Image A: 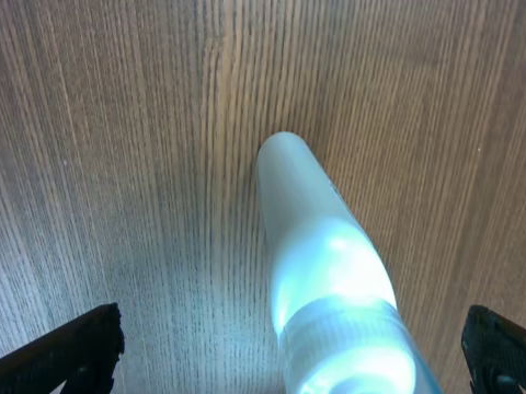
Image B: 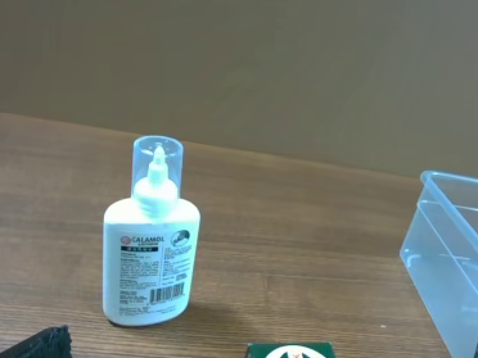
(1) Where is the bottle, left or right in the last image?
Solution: Left
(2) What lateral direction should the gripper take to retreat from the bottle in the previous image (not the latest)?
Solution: Left
